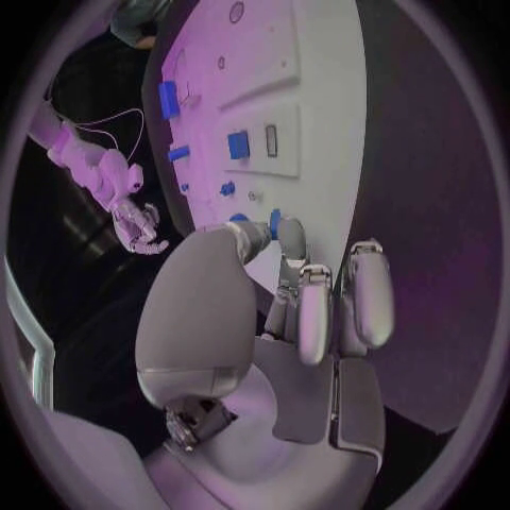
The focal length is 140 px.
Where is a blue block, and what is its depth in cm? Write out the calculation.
Pixel: (238, 142)
Opposite edges: (237, 133), (240, 158)
Apparent span = sqrt((240 - 237)^2 + (158 - 133)^2) = 25 px
Actual span ≈ 2.2 cm
Distance = focal length * actual span / apparent span = 140 * 2.2 / 25 = 12.3 cm
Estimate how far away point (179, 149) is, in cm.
20.1
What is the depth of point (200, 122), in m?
0.175
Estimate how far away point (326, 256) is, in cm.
14.1
